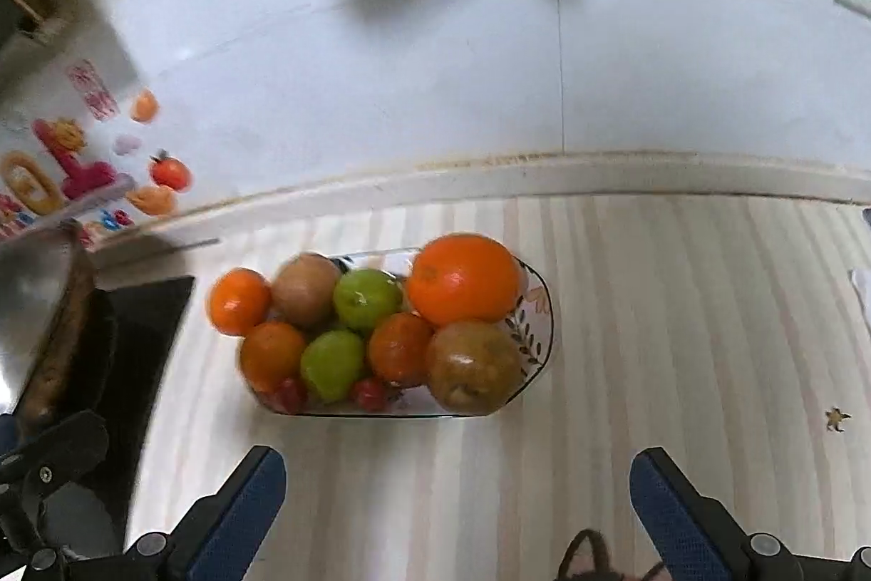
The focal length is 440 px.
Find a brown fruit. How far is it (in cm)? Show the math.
Position in the image: (472, 359)
Edge pixels: (428, 368), (521, 368)
Span in the image = 521 - 428 = 93 px
Actual span ≈ 6.0 cm
Depth = focal length · actual span / span in the image = 440 · 6.0 / 93 = 28.4 cm
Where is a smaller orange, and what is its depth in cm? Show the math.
Position in the image: (397, 346)
Edge pixels: (394, 385), (404, 313)
Span in the image = √((404 - 394)² + (385 - 313)²) = 73 px
Actual span ≈ 5.2 cm
Depth = focal length · actual span / span in the image = 440 · 5.2 / 73 = 31.3 cm
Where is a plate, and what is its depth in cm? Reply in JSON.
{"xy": [528, 324], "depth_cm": 34.5}
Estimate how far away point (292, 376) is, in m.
0.33
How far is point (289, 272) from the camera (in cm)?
34.9
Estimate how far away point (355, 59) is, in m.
0.32
